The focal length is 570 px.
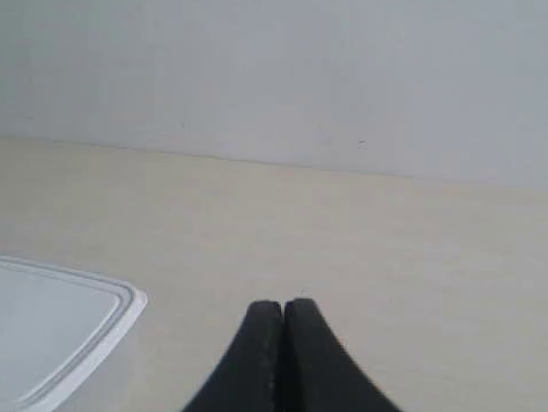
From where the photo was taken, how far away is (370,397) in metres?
0.081

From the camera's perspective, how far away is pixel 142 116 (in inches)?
31.15

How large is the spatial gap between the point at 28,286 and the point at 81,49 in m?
0.459

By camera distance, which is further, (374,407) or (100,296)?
(100,296)

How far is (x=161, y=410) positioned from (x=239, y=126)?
444 mm

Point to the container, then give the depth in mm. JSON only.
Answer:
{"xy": [4, 363], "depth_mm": 341}

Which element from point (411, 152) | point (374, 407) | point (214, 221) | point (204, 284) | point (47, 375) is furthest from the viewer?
point (411, 152)

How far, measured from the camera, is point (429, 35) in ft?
2.109

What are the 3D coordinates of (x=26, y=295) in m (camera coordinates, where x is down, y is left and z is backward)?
(0.061, 0.170, -0.397)

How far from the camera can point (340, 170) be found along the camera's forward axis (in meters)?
0.748

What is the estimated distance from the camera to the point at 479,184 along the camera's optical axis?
709 mm

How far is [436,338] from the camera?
45.3 centimetres

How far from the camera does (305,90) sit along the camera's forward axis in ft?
2.334

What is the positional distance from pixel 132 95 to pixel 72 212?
0.714 ft

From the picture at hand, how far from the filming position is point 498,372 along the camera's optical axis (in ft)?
1.387

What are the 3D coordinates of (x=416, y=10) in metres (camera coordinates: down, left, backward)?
(-0.219, -0.160, -0.634)

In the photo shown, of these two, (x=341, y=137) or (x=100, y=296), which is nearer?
(x=100, y=296)

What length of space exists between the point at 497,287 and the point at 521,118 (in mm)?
241
